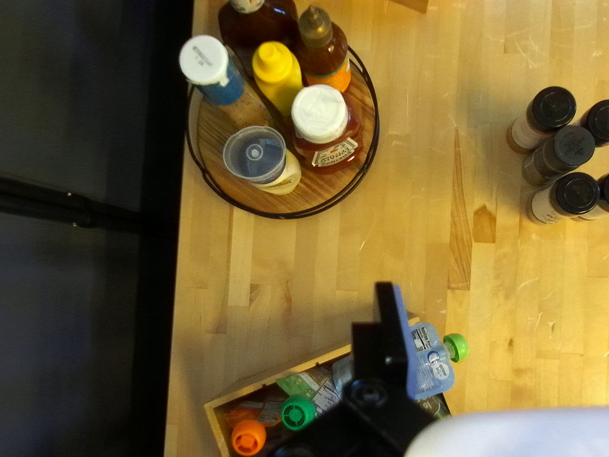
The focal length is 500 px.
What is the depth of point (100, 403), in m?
0.766
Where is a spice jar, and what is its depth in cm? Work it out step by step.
Pixel: (567, 198)
Edges: (556, 180), (569, 217)
Span in the image = sqrt((569 - 556)^2 + (217 - 180)^2) = 39 px
Real span ≈ 4.1 cm
Depth = focal length * real span / span in the image = 500 * 4.1 / 39 = 52.6 cm
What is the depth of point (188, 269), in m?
0.661
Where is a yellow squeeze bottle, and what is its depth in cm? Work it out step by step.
Pixel: (276, 68)
Edges: (262, 92), (296, 60)
Span in the image = sqrt((296 - 262)^2 + (92 - 60)^2) = 47 px
Real span ≈ 4.8 cm
Depth = focal length * real span / span in the image = 500 * 4.8 / 47 = 51.1 cm
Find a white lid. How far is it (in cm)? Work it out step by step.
Pixel: (320, 107)
Edges: (311, 85), (328, 141)
Span in the image = sqrt((328 - 311)^2 + (141 - 85)^2) = 59 px
Real span ≈ 5.3 cm
Depth = focal length * real span / span in the image = 500 * 5.3 / 59 = 44.9 cm
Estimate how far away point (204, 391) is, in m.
0.654
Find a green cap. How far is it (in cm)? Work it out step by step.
Pixel: (298, 409)
Edges: (284, 424), (309, 399)
Span in the image = sqrt((309 - 284)^2 + (424 - 399)^2) = 35 px
Real span ≈ 3.4 cm
Depth = focal length * real span / span in the image = 500 * 3.4 / 35 = 48.6 cm
